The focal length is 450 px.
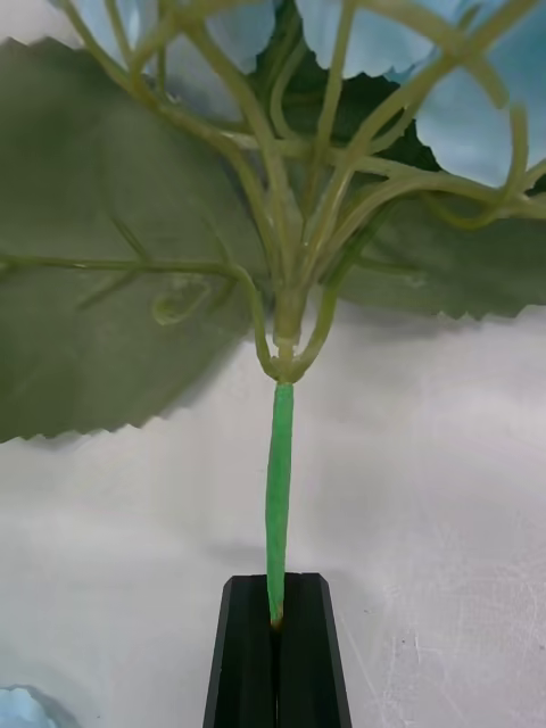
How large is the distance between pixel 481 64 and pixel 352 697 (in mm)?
144

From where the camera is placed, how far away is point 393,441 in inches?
4.13

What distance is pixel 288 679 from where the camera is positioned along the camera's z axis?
0.250 ft

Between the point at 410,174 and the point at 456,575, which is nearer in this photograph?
the point at 410,174

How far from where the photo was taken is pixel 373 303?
10.0 centimetres

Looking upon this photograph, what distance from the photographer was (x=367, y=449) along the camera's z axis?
10.6cm

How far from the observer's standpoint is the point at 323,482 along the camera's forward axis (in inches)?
4.28

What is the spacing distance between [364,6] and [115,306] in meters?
0.076

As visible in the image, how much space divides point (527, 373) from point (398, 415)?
0.029m

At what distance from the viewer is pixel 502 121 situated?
74mm

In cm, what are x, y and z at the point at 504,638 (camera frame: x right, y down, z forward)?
(5.8, 6.7, 10.9)

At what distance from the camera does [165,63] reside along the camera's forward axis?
8.7 cm

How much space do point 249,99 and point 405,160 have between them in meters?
0.033

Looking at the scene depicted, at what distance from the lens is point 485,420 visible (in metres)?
0.101

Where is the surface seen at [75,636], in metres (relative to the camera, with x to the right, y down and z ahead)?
(-0.054, 0.077, 0.125)

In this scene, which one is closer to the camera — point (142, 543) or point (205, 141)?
point (205, 141)

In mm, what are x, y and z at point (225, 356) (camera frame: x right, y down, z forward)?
(-10, -2, 106)

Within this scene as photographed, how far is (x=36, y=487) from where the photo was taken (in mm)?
119

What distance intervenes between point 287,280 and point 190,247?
25mm

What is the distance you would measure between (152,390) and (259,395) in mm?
26
